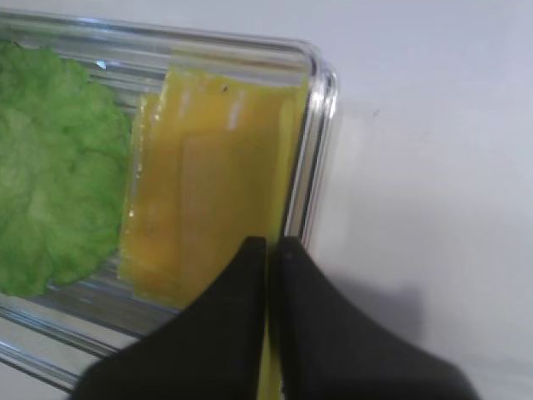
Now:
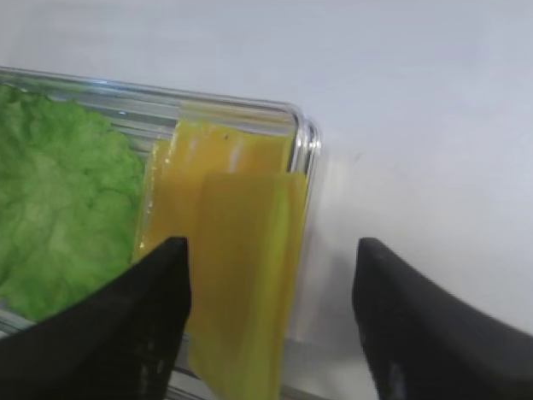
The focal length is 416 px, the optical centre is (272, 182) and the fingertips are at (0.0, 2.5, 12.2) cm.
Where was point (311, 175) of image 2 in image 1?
[326, 133]
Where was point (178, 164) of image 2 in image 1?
[169, 121]
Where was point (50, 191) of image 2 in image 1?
[26, 153]
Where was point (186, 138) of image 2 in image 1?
[178, 91]
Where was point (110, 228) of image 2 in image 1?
[96, 195]
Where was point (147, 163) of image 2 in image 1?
[134, 120]
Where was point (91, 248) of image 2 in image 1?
[75, 216]
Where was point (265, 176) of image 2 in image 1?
[268, 136]
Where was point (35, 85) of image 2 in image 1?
[3, 29]
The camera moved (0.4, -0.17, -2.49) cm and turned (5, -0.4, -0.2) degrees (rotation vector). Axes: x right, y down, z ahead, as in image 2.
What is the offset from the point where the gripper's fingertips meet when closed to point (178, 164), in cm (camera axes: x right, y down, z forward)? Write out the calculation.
In image 1: (169, 121)
Lens distortion: small
With the camera's turn undone = (169, 121) rotated by (-5, 0.4, 0.2) degrees = (173, 157)
Disparity in y = 157 - 164 = -7 px, too small to triangulate
Estimated depth ~ 20.0 cm
Right of the camera = (x - centre x) * depth / focal length = (178 - 272) * 20.0 / 416 = -4.5 cm
Down from the camera = (y - centre y) * depth / focal length = (164 - 182) * 20.0 / 416 = -0.9 cm
From the fingertips = (right, down, depth) - fingertips = (-4.5, -0.9, 20.0) - (0.0, 2.5, 12.2) = (-4.5, -3.4, 7.8) cm
If I closed now, would that point be between the fingertips? no
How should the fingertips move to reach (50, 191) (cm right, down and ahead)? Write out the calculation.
In image 1: (26, 153)
Lens distortion: small
With the camera's turn undone = (26, 153) rotated by (-5, 0.4, 0.2) degrees = (31, 189)
Disparity in x = 31 - 50 = -19 px
Pixels from centre = 31 - 272 = -241 px
Depth = (focal length * move right - pixels from centre * move ahead) / disparity = (416 * 0.4 - (-241) * (-2.49)) / (-19) = (166.4 - 600.09) / (-19) = -433.69 / (-19) = 22.8 cm
Right of the camera ~ -12.0 cm
Down from the camera ~ 0.5 cm
From the fingertips = (right, down, depth) - fingertips = (-12.0, 0.5, 22.8) - (0.0, 2.5, 12.2) = (-12.0, -2.0, 10.6) cm
If I closed now, would that point be between the fingertips? no
